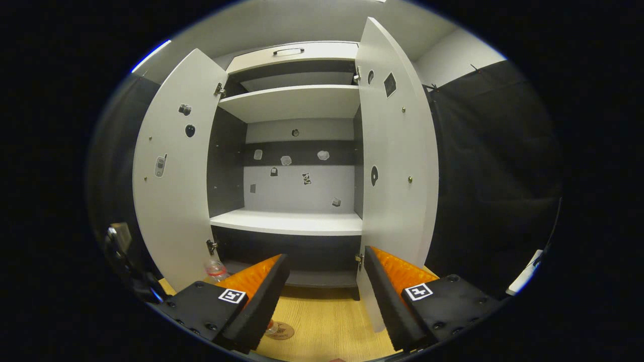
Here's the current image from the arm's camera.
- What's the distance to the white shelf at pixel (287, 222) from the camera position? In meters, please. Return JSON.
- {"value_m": 0.526}
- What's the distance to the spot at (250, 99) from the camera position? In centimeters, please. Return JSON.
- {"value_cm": 44.6}
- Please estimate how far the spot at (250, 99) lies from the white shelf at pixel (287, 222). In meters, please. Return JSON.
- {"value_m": 0.507}
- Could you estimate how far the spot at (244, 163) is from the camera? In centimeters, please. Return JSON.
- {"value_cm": 72.3}
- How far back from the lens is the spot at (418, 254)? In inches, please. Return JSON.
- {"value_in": 5.7}
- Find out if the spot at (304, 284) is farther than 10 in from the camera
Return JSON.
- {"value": true}
